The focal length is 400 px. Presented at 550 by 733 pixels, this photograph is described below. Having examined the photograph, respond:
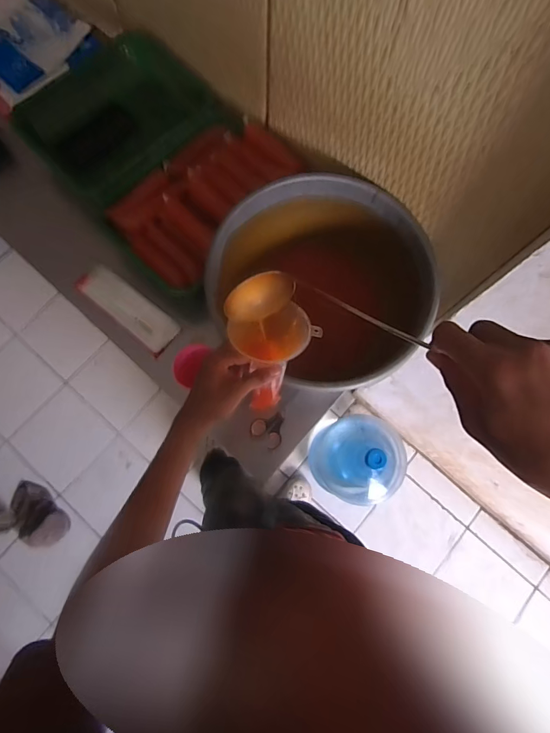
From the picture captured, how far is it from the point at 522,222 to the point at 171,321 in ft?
1.990

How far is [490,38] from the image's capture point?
0.417 m

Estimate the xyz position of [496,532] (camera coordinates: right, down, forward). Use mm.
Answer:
(811, 609, 1481)

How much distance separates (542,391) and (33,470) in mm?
1666

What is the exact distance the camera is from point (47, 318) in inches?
64.95

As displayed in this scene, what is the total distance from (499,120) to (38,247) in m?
1.052

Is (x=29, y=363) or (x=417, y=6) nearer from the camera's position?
(x=417, y=6)

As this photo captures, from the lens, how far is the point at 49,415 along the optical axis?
1.557 metres

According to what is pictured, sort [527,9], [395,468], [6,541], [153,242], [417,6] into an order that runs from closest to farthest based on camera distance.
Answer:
[527,9] < [417,6] < [153,242] < [395,468] < [6,541]

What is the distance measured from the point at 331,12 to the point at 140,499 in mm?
667

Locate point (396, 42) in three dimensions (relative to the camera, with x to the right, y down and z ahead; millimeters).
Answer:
(150, -398, 491)

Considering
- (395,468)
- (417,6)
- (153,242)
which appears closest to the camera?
(417,6)

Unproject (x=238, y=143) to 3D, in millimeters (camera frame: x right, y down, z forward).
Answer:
(-72, -433, 779)

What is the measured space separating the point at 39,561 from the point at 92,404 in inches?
22.39

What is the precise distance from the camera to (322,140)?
2.329 ft

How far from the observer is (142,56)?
967 mm

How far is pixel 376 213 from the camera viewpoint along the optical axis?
714mm

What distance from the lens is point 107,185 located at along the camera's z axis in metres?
0.777

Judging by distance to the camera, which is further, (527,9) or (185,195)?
(185,195)

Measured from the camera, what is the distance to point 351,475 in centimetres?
135.0

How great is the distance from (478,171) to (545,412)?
1.430ft

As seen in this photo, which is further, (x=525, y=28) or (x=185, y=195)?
(x=185, y=195)

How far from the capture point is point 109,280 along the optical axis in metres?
0.797
